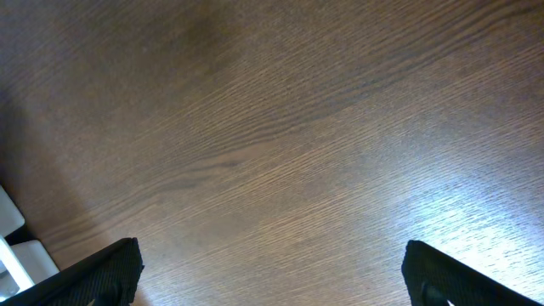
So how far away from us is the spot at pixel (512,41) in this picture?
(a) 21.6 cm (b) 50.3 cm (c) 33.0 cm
(a)

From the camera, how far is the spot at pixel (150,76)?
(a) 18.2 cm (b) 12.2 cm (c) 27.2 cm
(c)

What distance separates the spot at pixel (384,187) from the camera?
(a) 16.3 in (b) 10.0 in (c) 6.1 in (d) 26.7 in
(b)

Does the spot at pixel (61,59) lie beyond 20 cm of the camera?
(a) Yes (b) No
(a)

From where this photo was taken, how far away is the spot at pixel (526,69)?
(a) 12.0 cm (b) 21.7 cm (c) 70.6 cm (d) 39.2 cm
(b)

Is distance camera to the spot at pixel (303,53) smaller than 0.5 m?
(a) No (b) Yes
(b)

